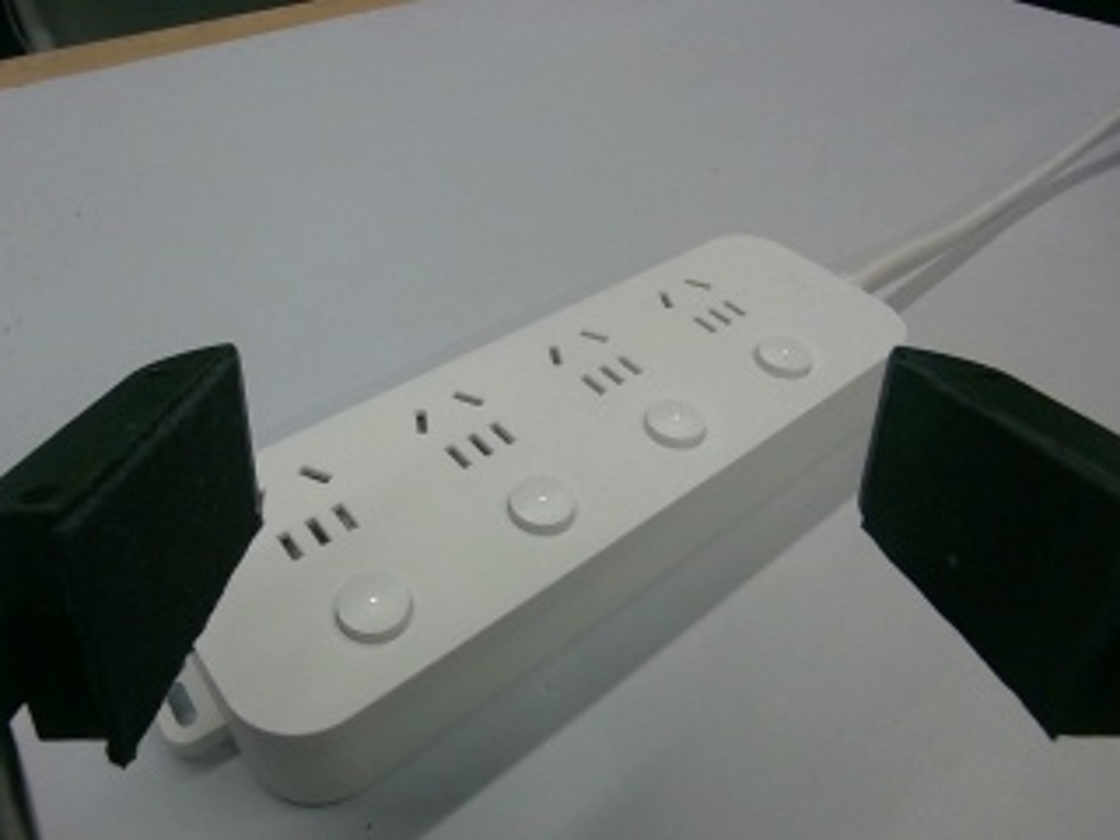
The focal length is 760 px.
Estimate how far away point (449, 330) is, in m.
0.258
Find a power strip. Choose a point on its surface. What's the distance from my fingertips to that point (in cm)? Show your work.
Where the fingertips would meet: at (541, 387), depth ≈ 10.8 cm
Power strip: at (488, 502), depth ≈ 16.5 cm
Ahead = object depth − fingertip depth = 16.5 − 10.8 = 5.7 cm
Right of the fingertips ≈ -0.9 cm
Down from the fingertips ≈ 2.2 cm
Total distance = √(ahead² + right² + down²) = √(5.7² + (-0.9)² + 2.2²) = 6.2 cm
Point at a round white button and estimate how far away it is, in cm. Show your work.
Location: (376, 603)
Opposite edges: (347, 634), (399, 582)
Size in pixels = √((399 − 347)² + (634 − 582)²) = 74 px
Actual size ≈ 1.4 cm
Depth = focal length × actual size / size in pixels = 760 × 1.4 / 74 = 14.4 cm
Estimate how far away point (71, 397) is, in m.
0.226
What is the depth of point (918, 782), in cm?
15.7
